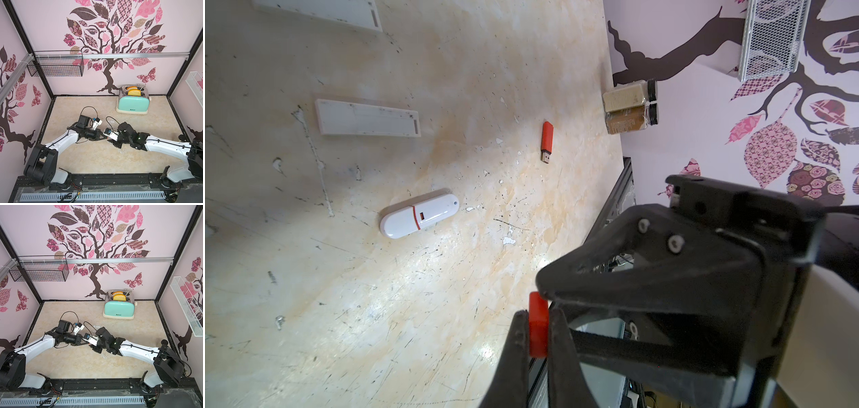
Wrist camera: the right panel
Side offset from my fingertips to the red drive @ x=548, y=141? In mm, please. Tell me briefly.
Around 19 mm to the right.
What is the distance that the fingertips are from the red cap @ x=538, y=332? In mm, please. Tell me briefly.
About 10 mm from the red cap @ x=538, y=332.
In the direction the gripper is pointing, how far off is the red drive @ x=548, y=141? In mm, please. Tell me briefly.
Estimated 254 mm.
